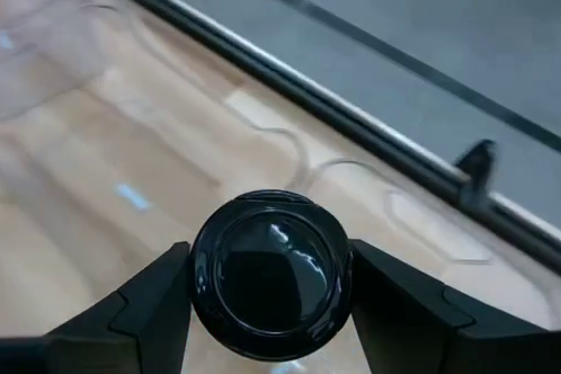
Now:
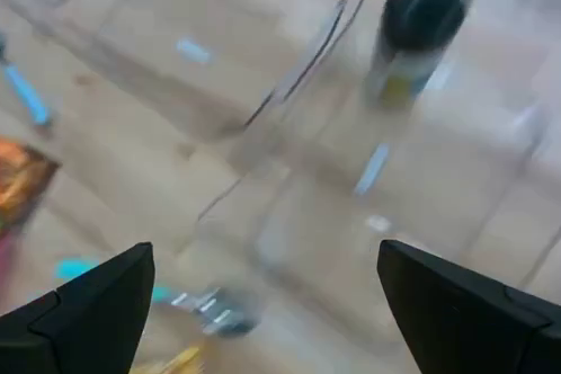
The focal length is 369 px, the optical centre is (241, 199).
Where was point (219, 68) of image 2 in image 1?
[154, 217]
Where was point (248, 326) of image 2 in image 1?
out of view
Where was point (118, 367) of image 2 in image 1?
on the gripper
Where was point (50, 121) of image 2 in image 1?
out of view
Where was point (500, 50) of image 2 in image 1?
[407, 253]
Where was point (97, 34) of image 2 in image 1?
[38, 157]
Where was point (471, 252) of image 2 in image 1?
out of view
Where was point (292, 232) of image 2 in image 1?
out of view
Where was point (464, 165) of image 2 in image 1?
hidden
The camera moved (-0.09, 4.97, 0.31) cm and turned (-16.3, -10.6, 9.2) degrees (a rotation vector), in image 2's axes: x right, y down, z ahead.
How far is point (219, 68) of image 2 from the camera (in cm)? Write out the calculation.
Match in image 1: (154, 217)
Lens distortion: small
Without the rotation = (154, 217) rotated by (16.3, 10.6, -9.2) degrees = (218, 120)
Disparity in y = 120 - 68 = 52 px
Pixels from centre = 120 - 199 = -79 px
Depth = (focal length * move down - pixels from centre * move ahead) / disparity = (369 * 4.97 - (-79) * 0.31) / 52 = (1833.93 - (-24.49)) / 52 = 1858.42 / 52 = 35.7 cm
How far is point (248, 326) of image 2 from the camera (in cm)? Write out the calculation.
Match in image 1: out of view, so can't triangulate
Estimated depth: about 30.5 cm
